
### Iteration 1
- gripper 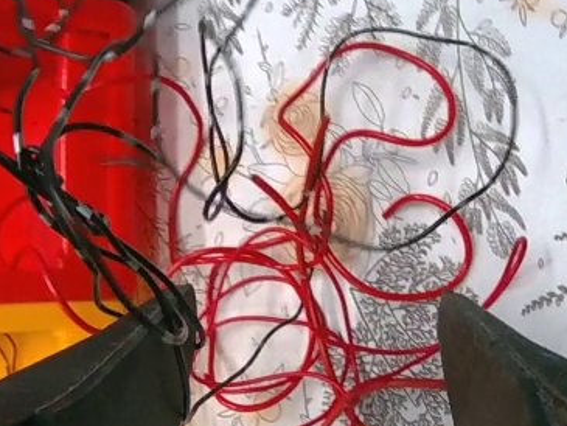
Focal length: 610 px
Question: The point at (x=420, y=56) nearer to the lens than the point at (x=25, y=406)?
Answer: nope

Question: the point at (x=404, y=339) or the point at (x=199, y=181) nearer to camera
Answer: the point at (x=404, y=339)


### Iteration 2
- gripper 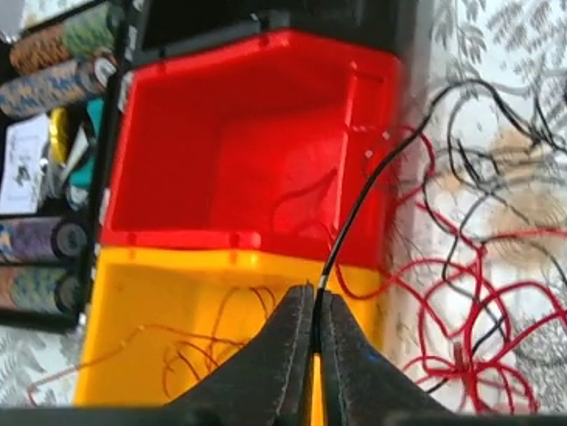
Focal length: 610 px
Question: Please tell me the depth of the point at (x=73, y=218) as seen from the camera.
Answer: 20.4 inches

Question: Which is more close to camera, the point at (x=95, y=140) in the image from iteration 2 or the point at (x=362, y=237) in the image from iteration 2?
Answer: the point at (x=362, y=237) in the image from iteration 2

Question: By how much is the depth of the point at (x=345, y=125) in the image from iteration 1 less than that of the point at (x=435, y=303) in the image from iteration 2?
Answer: 3.4 inches

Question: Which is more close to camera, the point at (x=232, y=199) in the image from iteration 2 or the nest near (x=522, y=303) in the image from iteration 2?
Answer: the nest near (x=522, y=303) in the image from iteration 2

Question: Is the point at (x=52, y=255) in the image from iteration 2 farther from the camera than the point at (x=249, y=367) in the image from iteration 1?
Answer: yep

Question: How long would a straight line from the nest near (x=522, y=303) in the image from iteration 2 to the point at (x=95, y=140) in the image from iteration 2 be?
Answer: 14.9 inches

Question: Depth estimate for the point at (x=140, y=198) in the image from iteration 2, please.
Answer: 16.2 inches

